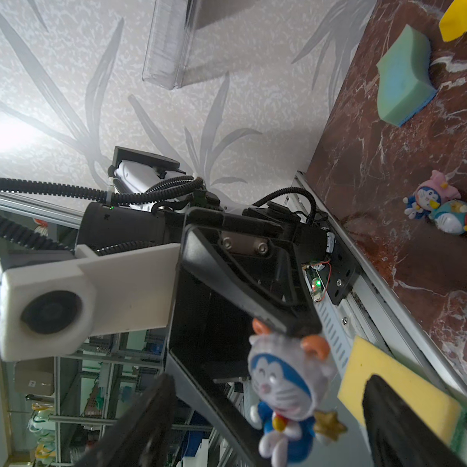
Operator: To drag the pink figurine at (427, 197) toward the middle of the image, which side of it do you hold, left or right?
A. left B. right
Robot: A
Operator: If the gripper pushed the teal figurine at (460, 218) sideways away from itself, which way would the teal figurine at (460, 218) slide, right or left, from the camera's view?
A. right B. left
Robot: A
